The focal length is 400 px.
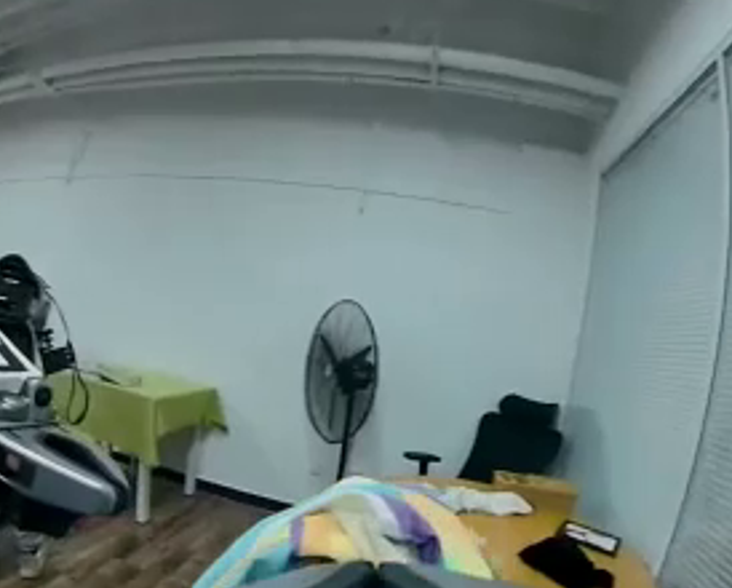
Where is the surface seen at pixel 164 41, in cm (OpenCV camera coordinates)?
(-146.0, -188.0, 263.7)

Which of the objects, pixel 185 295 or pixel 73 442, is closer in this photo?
pixel 73 442

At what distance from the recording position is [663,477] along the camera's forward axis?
955 mm

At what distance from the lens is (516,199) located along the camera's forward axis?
2332 millimetres

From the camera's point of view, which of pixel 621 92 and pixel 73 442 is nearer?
pixel 73 442

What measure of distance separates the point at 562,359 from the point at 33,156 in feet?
15.057

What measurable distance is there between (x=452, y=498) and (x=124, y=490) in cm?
115.3

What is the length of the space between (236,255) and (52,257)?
176.1cm

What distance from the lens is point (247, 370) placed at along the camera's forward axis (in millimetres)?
2500

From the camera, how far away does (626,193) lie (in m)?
1.677

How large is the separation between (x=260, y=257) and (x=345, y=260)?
564 millimetres

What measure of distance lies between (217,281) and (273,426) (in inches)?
39.93

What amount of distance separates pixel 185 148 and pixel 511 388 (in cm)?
274.8

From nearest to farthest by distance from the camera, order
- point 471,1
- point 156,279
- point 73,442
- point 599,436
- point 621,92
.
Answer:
point 73,442, point 599,436, point 621,92, point 471,1, point 156,279

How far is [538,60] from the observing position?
2.214 metres

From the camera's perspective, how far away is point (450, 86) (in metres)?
2.138

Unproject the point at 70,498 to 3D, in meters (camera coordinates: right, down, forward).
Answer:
(-0.205, 0.131, 0.219)

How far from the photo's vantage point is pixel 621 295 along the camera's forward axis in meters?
1.572

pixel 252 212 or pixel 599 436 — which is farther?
pixel 252 212

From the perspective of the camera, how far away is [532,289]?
2240 mm

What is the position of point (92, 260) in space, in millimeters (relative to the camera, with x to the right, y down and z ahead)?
(-2101, -313, 2824)

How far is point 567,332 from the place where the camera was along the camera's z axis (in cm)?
215.8

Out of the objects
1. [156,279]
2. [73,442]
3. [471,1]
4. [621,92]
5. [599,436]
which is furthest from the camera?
[156,279]
